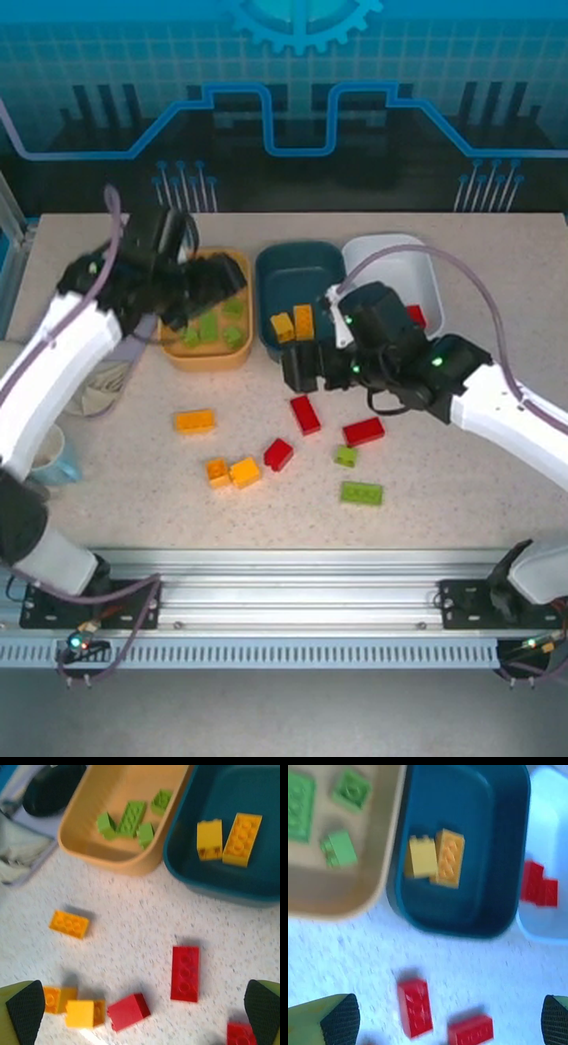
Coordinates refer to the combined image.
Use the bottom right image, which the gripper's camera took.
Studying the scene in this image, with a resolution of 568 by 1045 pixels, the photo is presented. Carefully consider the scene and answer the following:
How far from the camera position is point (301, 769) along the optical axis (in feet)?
0.95

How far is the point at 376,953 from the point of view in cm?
33.2

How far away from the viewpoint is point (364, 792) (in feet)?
0.98

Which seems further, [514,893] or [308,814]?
[514,893]

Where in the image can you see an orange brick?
(447, 857)

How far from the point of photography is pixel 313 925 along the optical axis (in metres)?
0.30

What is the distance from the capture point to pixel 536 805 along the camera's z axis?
0.46 metres

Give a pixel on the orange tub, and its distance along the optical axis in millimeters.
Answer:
(303,899), 289 millimeters

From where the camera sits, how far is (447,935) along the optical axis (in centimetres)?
30.1

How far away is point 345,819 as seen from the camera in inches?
12.18

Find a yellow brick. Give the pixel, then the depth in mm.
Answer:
[422,856], 321 mm

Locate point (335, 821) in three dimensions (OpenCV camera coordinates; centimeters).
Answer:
(-9.8, -8.9, 30.5)

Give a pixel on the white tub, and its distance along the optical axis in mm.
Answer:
(554, 929), 441 mm

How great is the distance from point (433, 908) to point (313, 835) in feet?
0.53

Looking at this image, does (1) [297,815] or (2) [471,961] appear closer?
(1) [297,815]

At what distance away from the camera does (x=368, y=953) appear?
0.33 meters

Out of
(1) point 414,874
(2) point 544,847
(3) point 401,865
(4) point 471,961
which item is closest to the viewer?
(3) point 401,865

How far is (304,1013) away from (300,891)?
0.24 meters

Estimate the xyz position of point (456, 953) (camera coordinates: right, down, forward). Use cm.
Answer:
(4.0, 6.8, 38.6)

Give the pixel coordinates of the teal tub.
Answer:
(454, 925)

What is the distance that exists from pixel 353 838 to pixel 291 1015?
0.26 m

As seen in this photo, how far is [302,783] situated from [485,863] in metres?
0.24
